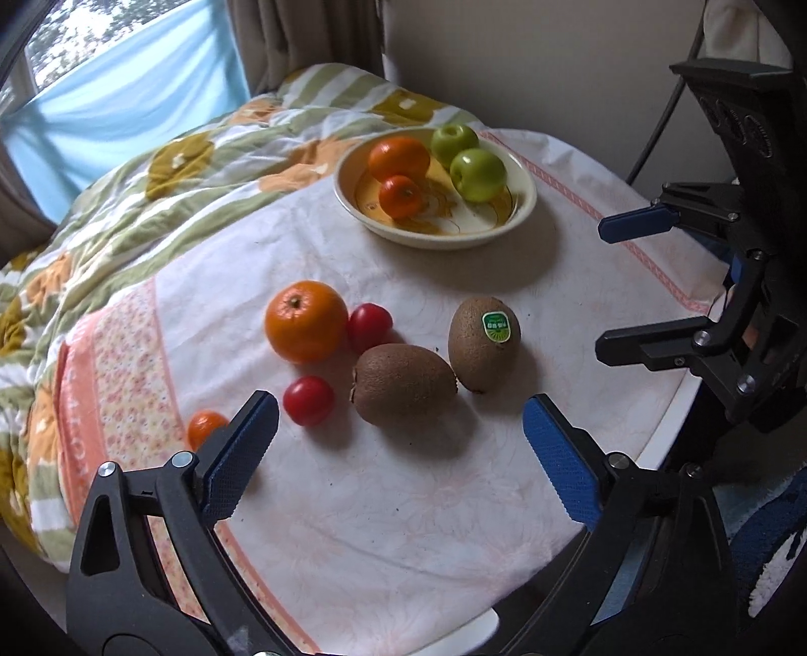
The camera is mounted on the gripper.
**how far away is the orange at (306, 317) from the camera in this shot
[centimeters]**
Roughly 18.4 cm from the viewpoint.

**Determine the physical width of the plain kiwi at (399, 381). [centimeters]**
It measures about 6.0 cm.

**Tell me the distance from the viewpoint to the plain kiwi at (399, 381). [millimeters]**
It's about 168 mm away.

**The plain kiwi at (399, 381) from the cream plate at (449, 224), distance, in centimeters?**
Just about 16.7 cm.

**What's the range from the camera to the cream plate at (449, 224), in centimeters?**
It's 27.7 cm away.

